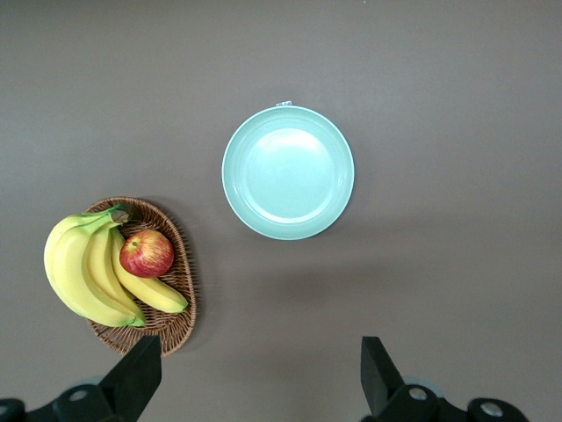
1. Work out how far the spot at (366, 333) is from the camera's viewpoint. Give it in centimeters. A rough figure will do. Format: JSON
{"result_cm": 55}
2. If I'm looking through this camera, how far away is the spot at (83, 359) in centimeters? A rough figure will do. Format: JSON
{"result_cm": 63}
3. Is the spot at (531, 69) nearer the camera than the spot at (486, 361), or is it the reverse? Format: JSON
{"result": "spot at (531, 69)"}
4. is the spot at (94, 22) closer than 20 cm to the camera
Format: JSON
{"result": false}
